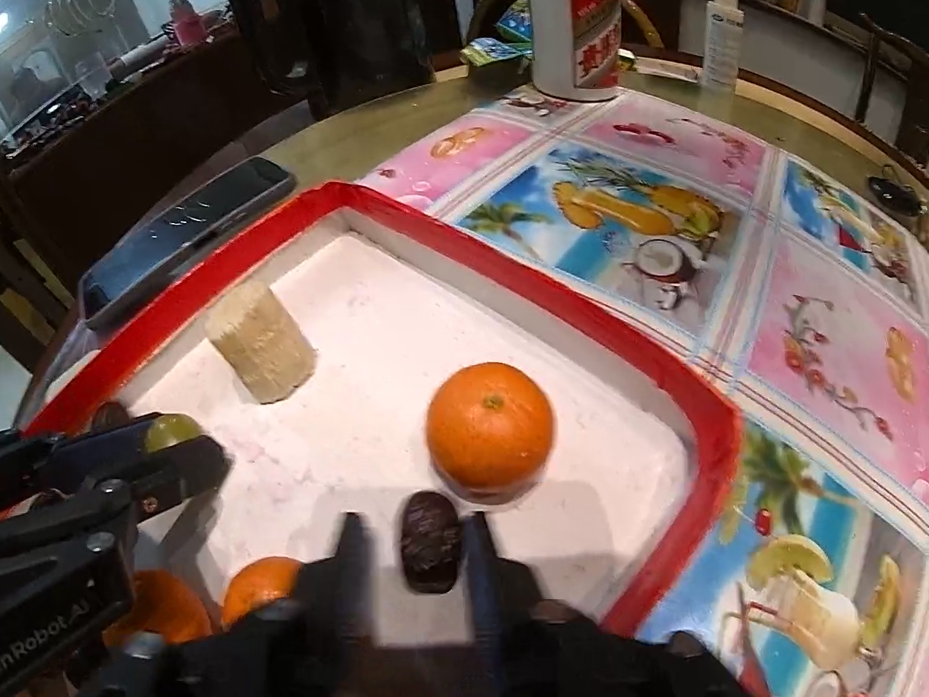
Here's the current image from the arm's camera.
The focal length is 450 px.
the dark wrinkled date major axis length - 28 millimetres
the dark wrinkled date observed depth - 115 millimetres
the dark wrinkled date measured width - 16 millimetres
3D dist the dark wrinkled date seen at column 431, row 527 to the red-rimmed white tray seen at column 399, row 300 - 102 millimetres
